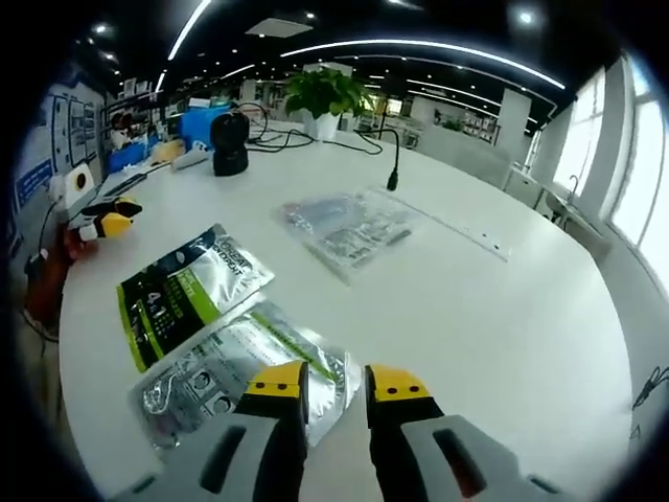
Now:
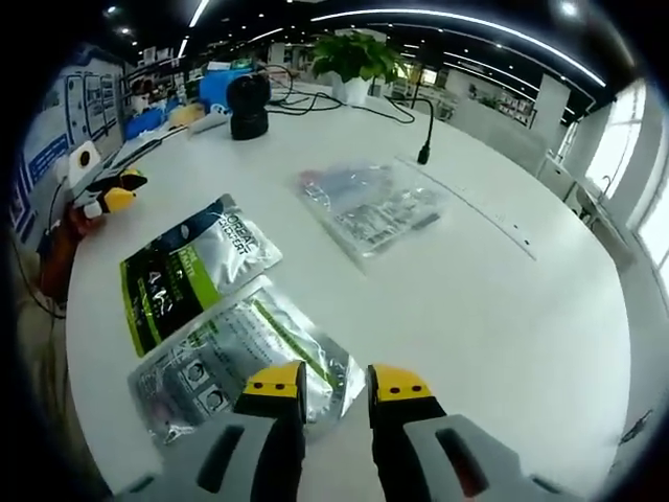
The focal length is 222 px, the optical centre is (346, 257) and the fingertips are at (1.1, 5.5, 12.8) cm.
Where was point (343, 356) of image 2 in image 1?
[341, 354]
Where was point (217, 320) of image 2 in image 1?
[220, 332]
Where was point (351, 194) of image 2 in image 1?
[330, 220]
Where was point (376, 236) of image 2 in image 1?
[356, 253]
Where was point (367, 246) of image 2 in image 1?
[349, 261]
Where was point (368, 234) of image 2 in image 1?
[349, 252]
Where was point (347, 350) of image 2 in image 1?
[344, 348]
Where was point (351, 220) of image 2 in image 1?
[333, 242]
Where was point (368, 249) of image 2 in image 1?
[350, 264]
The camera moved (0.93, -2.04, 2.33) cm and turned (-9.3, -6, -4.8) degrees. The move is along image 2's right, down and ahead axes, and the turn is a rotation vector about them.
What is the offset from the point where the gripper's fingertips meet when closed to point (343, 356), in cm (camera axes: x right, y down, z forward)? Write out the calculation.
Same point in image 1: (341, 354)
Lens distortion: small
Corrected for the turn = (341, 354) rotated by (9.3, 6, 4.8) degrees = (358, 314)
Shift in y = 314 - 356 = -42 px
Pixels from centre = 314 - 257 = 57 px
Depth = (focal length * move down - pixels from centre * move ahead) / shift = (222 * (-2.04) - 57 * 2.33) / (-42) = (-452.88 - 132.81) / (-42) = -585.69 / (-42) = 13.9 cm
Right of the camera ~ -0.2 cm
Down from the camera ~ 6.7 cm
From the fingertips = (right, down, depth) - fingertips = (-0.2, 6.7, 13.9) - (1.1, 5.5, 12.8) = (-1.3, 1.2, 1.1) cm
Between the fingers? maybe
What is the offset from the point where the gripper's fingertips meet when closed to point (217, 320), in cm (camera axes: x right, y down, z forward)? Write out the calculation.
Same point in image 1: (220, 332)
Lens distortion: large, but it has little effect on this depth
Corrected for the turn = (220, 332) rotated by (9.3, 6, 4.8) degrees = (249, 282)
Shift in y = 282 - 320 = -38 px
Pixels from centre = 282 - 257 = 25 px
Depth = (focal length * move down - pixels from centre * move ahead) / shift = (222 * (-2.04) - 25 * 2.33) / (-38) = (-452.88 - 58.25) / (-38) = -511.13 / (-38) = 13.5 cm
Right of the camera ~ -9.2 cm
Down from the camera ~ 4.4 cm
From the fingertips = (right, down, depth) - fingertips = (-9.2, 4.4, 13.5) - (1.1, 5.5, 12.8) = (-10.3, -1.1, 0.7) cm
Between the fingers? no
